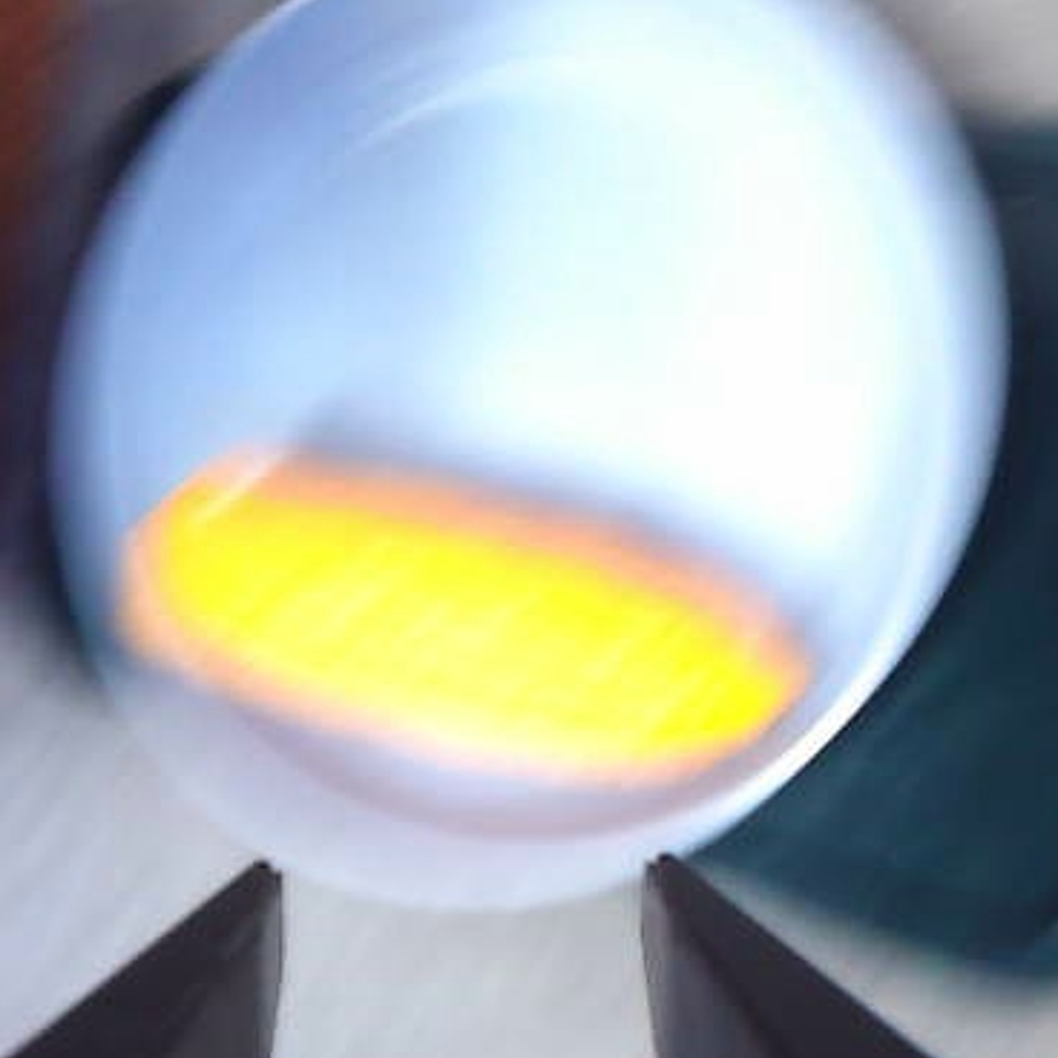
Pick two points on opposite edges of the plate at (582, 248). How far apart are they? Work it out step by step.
True span ≈ 23.2 cm
Edges: (195, 801), (850, 0)
Span in the image = √((850 - 195)² + (801 - 0)²) = 1035 px
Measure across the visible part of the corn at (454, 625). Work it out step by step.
True span ≈ 13.7 cm
Edges: (132, 535), (777, 716)
Span in the image = √((777 - 132)² + (716 - 535)²) = 670 px
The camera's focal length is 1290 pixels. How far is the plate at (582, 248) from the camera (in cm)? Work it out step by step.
Distance from the camera = focal length × true span / span in the image = 1290 × 23.2 / 1035 = 28.9 cm
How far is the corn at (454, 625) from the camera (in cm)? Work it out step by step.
Distance from the camera = focal length × true span / span in the image = 1290 × 13.7 / 670 = 26.4 cm
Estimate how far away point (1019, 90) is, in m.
0.25
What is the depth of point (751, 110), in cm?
25.4
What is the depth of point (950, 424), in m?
0.23
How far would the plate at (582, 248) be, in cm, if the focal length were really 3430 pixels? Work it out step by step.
Distance from the camera = focal length × true span / span in the image = 3430 × 23.2 / 1035 = 76.9 cm
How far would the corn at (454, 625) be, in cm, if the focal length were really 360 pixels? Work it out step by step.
Distance from the camera = focal length × true span / span in the image = 360 × 13.7 / 670 = 7.4 cm
